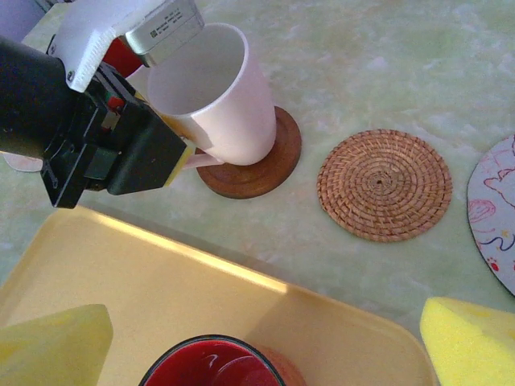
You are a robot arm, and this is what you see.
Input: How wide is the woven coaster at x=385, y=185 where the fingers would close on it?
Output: 10.6 centimetres
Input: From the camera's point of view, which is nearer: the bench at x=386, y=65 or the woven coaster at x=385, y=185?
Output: the woven coaster
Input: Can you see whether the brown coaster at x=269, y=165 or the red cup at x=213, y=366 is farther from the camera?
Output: the brown coaster
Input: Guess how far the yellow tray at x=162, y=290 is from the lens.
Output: 27.5 centimetres
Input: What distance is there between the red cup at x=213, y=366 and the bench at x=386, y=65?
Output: 32.4 centimetres
